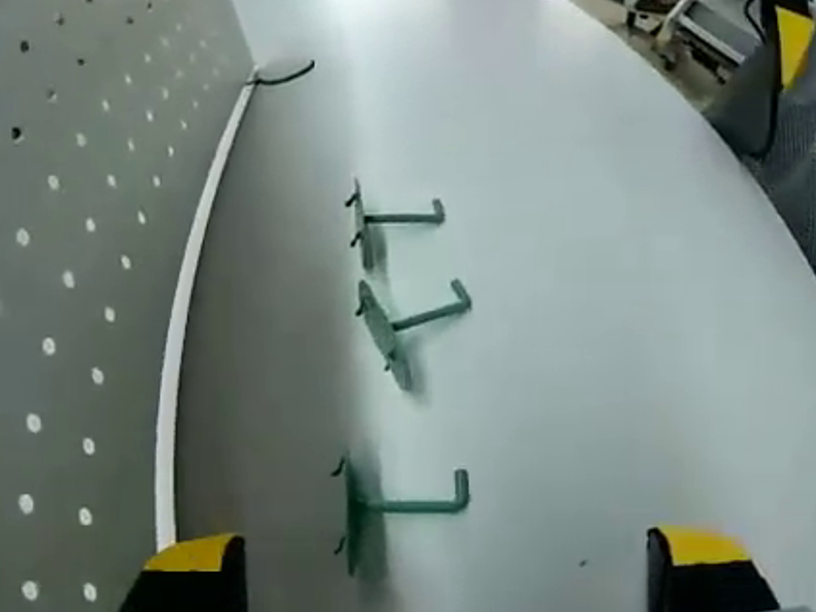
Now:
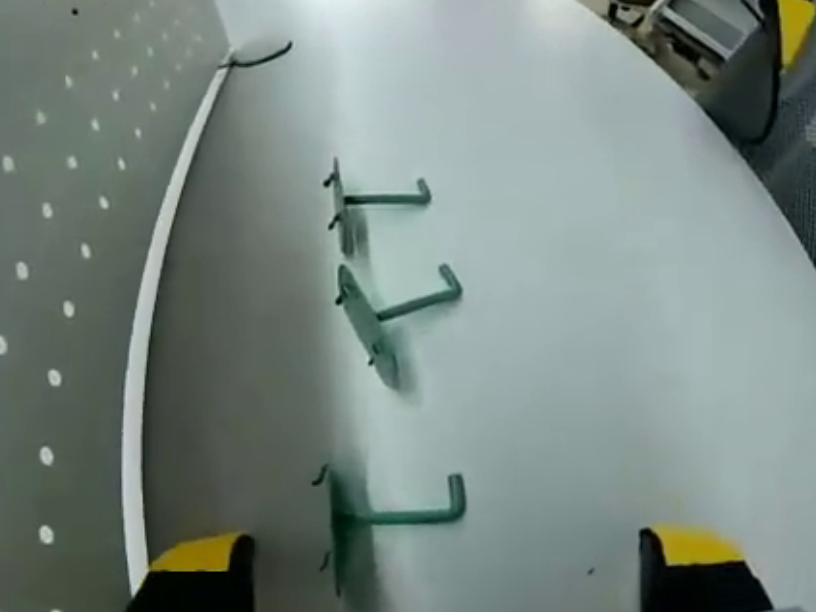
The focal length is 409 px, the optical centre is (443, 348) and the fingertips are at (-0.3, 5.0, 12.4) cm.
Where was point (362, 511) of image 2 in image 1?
[374, 500]
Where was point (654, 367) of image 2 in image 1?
[654, 376]
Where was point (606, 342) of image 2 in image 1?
[607, 351]
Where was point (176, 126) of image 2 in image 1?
[205, 145]
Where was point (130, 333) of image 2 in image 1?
[165, 340]
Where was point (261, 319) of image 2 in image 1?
[287, 334]
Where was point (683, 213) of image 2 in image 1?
[686, 228]
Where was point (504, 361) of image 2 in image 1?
[509, 368]
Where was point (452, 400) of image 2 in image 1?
[460, 402]
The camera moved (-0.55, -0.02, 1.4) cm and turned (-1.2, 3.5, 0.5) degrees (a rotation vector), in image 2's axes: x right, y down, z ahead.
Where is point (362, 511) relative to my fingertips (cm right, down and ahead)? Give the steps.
Match in image 1: (374, 500)
Lens distortion: too large to triangulate
Depth by eye ≈ 12.2 cm
Right of the camera ≈ -2.6 cm
Down from the camera ≈ 5.2 cm
From the fingertips = (right, down, depth) − fingertips = (-2.6, 5.2, 12.2) − (-0.3, 5.0, 12.4) = (-2.3, 0.2, -0.2) cm
Would closing now pinch that exact spot? maybe
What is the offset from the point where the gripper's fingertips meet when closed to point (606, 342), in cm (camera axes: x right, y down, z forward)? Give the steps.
Match in image 1: (607, 351)
Lens distortion: small
With the camera's turn undone = (607, 351) rotated by (1.2, -3.5, -0.5) degrees = (579, 341)
Shift in x = 579 − 606 = -27 px
Pixels from centre = 579 − 443 = 136 px
Depth = (focal length × move right − pixels from centre × move ahead) / shift = (409 × (-0.55) − 136 × 1.4) / (-27) = (-224.95 − 190.4) / (-27) = -415.35 / (-27) = 15.4 cm
Right of the camera ≈ 6.5 cm
Down from the camera ≈ -0.2 cm
From the fingertips = (right, down, depth) − fingertips = (6.5, -0.2, 15.4) − (-0.3, 5.0, 12.4) = (6.8, -5.2, 3.0) cm
Would closing now pinch that exact spot? no
